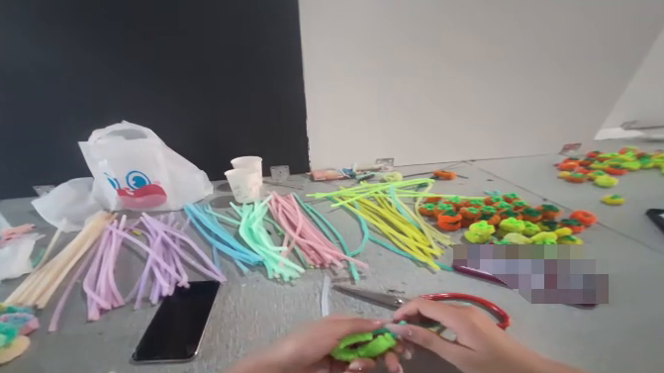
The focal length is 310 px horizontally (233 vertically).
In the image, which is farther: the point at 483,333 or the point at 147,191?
the point at 147,191

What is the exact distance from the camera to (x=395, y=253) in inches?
19.20

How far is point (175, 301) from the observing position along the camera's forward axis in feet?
1.219

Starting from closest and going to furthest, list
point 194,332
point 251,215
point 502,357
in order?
point 502,357 → point 194,332 → point 251,215

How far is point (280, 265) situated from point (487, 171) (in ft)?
2.200

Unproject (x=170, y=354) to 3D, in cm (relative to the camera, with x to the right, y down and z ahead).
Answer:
(-17.5, 24.0, 29.0)

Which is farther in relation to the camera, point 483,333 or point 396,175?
point 396,175

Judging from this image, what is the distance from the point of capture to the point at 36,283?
1.355 ft

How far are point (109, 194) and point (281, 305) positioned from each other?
57.5 cm

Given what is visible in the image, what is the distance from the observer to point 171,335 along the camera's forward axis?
313 mm

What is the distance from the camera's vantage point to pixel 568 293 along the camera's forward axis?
39.7cm

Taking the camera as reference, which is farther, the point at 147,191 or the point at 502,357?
the point at 147,191

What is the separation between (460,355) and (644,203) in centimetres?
68.6

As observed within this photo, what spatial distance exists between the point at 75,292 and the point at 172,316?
0.183m

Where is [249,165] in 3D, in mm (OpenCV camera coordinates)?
(-195, -61, 739)

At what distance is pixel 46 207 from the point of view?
65.9cm

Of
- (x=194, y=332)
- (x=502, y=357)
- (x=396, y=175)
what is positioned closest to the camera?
(x=502, y=357)

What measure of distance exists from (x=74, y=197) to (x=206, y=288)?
1.723 ft

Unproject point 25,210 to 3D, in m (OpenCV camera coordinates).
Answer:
(-0.708, 0.071, 0.666)

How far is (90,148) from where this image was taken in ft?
1.946

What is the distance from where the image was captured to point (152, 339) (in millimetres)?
310

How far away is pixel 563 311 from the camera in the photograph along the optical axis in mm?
366

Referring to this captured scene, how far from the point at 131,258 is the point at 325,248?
1.095 ft
